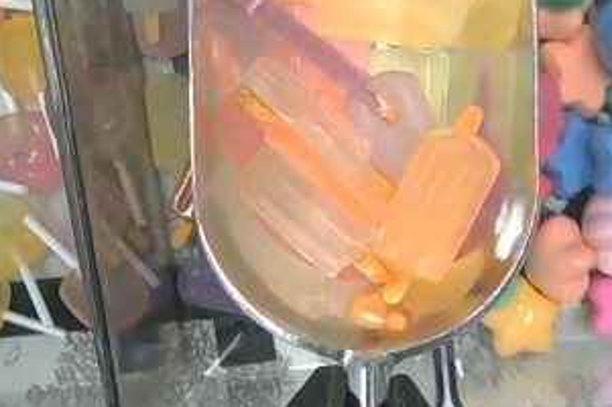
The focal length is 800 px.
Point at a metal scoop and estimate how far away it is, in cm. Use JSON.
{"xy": [366, 167], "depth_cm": 12.8}
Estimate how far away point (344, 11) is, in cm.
12.2
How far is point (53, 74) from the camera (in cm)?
17.5
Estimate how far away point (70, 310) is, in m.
0.242
